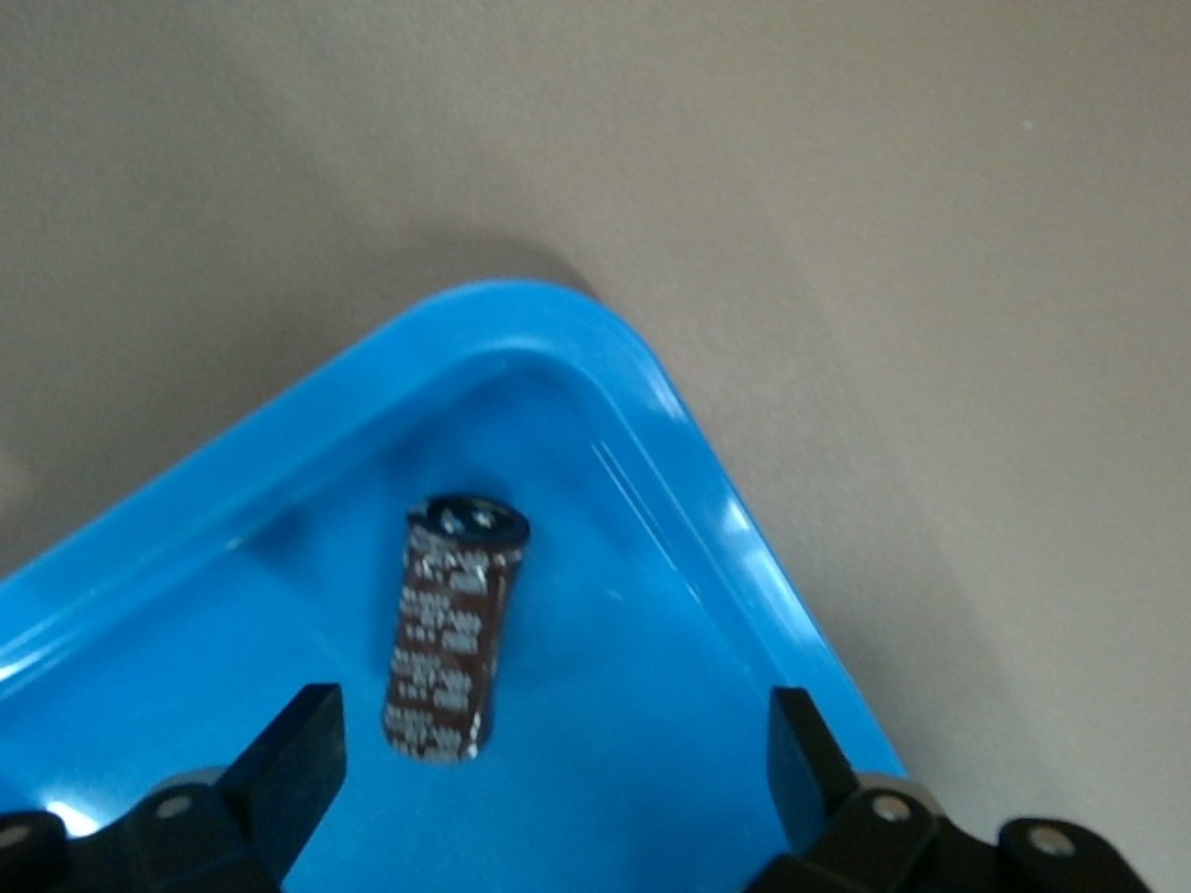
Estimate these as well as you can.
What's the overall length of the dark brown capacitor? 66 mm.
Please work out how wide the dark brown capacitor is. 24 mm.
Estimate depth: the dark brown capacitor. 167 mm.
